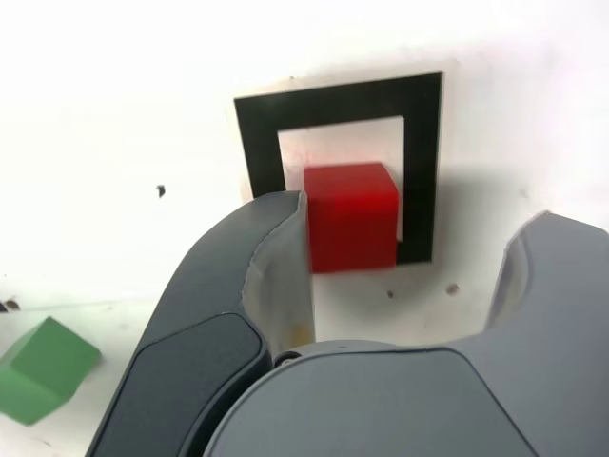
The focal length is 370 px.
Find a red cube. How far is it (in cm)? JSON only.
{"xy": [354, 199], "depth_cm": 15.5}
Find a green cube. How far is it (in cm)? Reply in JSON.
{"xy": [49, 361], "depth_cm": 22.1}
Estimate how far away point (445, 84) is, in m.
0.172
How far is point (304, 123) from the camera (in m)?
0.180
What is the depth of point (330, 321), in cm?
24.2
